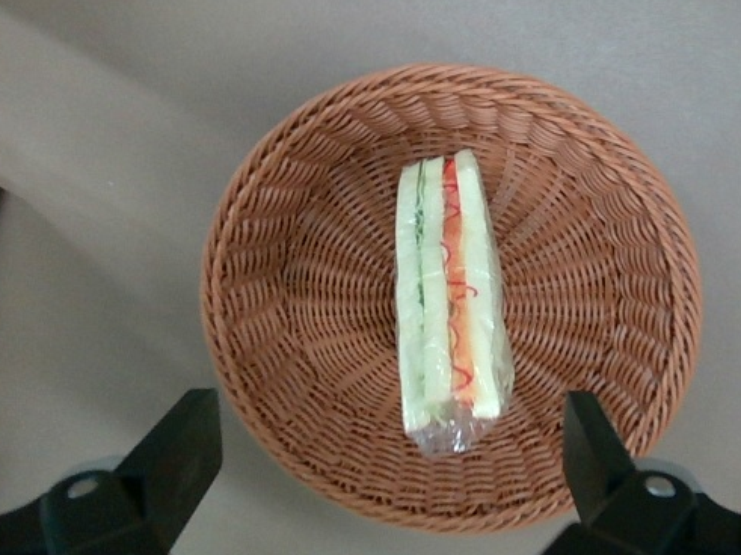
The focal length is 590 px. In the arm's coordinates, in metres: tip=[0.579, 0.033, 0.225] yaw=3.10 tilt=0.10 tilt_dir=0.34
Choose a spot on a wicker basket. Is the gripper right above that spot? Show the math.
Wicker basket: at (293, 294)
Where the gripper would land: (440, 257)
Offset right in the picture ≈ -0.105 m
Offset up in the picture ≈ -0.048 m
Picture right, in the arm's axes = (cos(yaw), sin(yaw)) = (cos(3.10), sin(3.10)) = (-0.999, 0.042)
Picture up, in the arm's axes = (-sin(yaw), cos(yaw)) = (-0.042, -0.999)
Move = offset right * picture right + offset up * picture up = -0.105 * (-0.999, 0.042) + (-0.048) * (-0.042, -0.999) = (0.107, 0.044) m
Goal = tip + move = (0.579, 0.033) + (0.107, 0.044) = (0.686, 0.077) m
Distance to move = sqrt(0.107^2 + 0.044^2) = 0.116 m
Lined up (within 0.02 m)? 0.116 >= 0.02, so no
